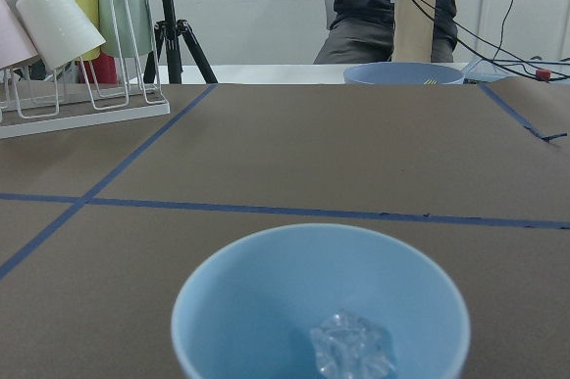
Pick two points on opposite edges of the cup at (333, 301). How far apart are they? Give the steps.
Physical size ≈ 10.1 cm
Endpoints: (177, 301), (463, 301)
Apparent size = 463 − 177 = 286 px
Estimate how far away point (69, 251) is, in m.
0.305
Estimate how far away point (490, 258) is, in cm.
27.8
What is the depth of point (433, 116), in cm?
53.8
